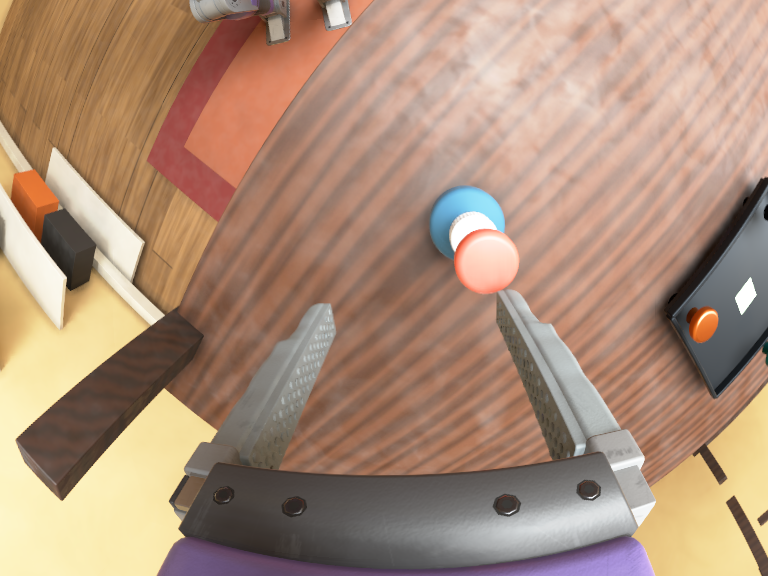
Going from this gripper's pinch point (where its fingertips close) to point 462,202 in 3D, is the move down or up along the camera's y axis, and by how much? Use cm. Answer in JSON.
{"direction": "up", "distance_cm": 7.4}

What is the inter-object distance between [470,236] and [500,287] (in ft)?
0.102

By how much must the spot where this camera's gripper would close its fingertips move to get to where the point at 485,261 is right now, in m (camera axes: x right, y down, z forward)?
(0.036, -0.025, 0.001)

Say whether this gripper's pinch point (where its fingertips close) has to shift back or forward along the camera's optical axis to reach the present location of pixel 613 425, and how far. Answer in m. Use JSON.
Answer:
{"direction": "back", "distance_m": 0.099}

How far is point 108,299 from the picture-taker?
116.6 cm

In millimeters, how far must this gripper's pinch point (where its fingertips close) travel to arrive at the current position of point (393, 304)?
147

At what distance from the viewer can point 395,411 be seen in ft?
1.188

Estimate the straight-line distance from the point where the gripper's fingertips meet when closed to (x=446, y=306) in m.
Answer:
0.148

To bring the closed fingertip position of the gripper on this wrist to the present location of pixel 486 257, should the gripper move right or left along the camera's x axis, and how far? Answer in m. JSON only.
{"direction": "right", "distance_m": 0.037}

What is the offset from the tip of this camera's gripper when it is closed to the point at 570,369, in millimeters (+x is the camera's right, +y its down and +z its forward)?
(43, 13, -74)

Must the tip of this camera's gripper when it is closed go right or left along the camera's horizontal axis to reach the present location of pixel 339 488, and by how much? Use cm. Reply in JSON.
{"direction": "left", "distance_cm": 2.3}

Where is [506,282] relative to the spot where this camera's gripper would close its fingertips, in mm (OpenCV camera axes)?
(49, -15, 4)

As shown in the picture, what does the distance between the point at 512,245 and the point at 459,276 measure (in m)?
0.032

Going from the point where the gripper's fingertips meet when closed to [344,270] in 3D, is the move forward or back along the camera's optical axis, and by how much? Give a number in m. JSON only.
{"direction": "forward", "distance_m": 0.141}

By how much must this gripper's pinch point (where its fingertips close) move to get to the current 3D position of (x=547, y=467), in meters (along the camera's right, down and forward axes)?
(0.015, 0.021, -0.114)

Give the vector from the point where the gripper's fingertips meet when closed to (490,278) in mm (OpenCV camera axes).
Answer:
(40, -17, 4)

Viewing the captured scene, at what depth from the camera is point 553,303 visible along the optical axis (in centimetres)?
29.4

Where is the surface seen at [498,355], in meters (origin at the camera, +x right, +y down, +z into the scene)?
(0.112, 0.066, 0.321)

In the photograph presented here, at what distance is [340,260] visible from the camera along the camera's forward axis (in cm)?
30.5

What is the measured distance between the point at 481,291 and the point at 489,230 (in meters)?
0.032
